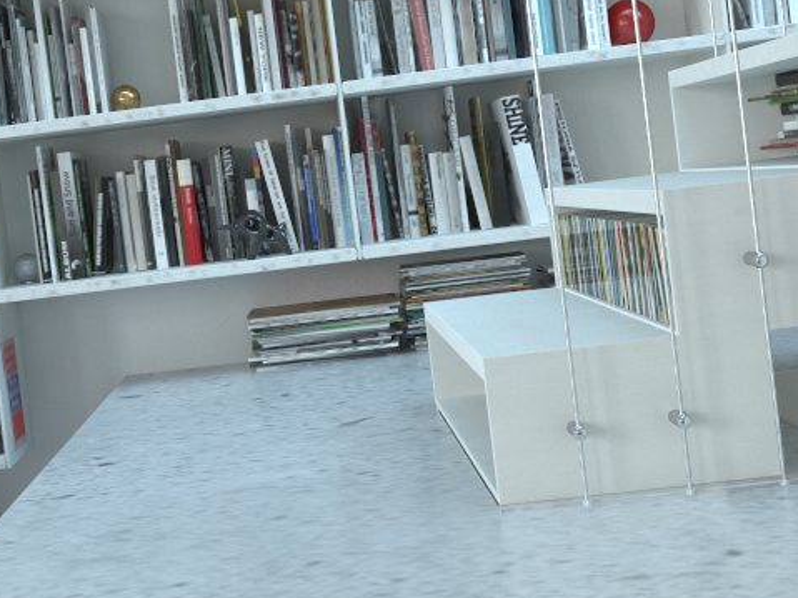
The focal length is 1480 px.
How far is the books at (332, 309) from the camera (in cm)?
348.1
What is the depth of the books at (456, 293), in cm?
345.6
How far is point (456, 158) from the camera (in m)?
3.431
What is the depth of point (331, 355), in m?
3.474
